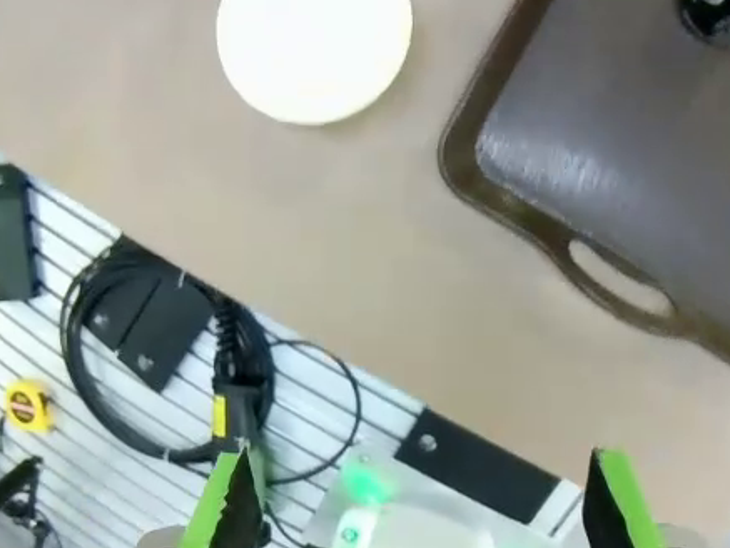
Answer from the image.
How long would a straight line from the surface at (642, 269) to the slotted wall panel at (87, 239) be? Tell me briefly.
Just about 51.1 centimetres.
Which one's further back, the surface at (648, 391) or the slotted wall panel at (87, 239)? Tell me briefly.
Farther: the slotted wall panel at (87, 239)
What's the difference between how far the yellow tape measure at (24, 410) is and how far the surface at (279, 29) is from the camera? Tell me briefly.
28.0 centimetres, approximately.
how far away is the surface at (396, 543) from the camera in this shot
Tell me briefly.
50.4 centimetres or so.
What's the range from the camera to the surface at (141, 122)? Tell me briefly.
About 39.8 centimetres.
